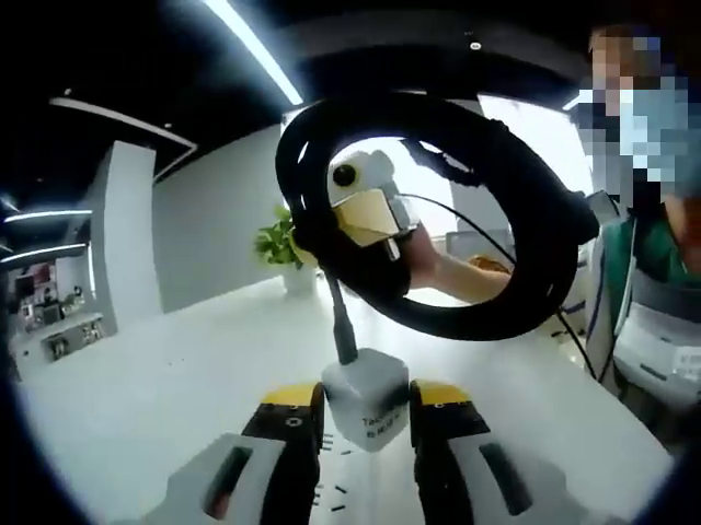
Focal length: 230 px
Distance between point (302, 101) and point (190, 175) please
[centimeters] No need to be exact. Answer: 168
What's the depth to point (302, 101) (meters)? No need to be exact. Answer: 2.05
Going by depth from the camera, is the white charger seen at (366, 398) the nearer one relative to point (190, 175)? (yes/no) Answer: yes
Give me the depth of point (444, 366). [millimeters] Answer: 254
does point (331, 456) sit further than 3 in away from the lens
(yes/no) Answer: yes
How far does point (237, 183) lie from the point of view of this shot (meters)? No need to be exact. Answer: 2.16
